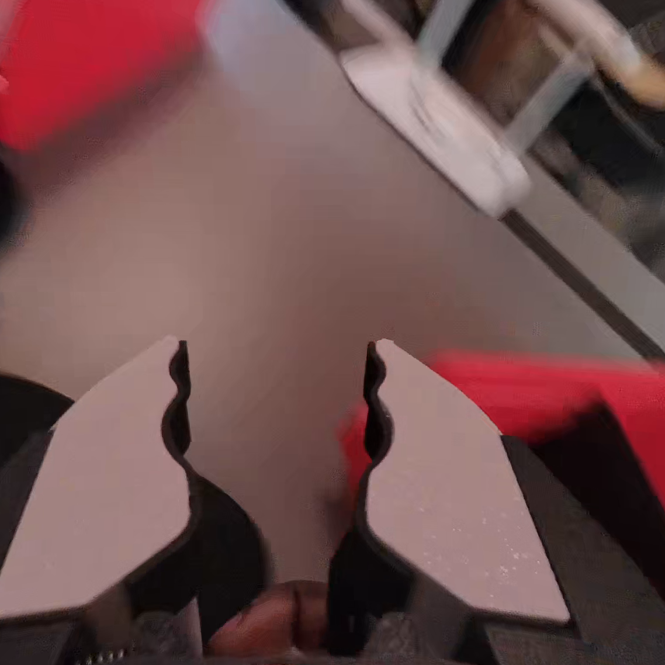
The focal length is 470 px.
1. What depth does the camera see the spot at pixel (315, 59) at, in cm? Digits only.
54.2
2. Judging from the image, how far is the spot at pixel (415, 318) from the spot at pixel (315, 59), in cm? Digits only.
33.5
3. Give the depth of the spot at pixel (77, 85) relative to the camera. Report lengths in cm. Digits only.
30.8
4. Quick one: the spot at pixel (527, 79) nearer the lens than the spot at pixel (543, 159)? Yes or no?
No.
5. Which is the more faraway one, the spot at pixel (415, 318) or the spot at pixel (587, 175)?
spot at pixel (587, 175)
6. Report the depth value at the spot at pixel (229, 428). Report lengths in cm. Digits only.
25.7
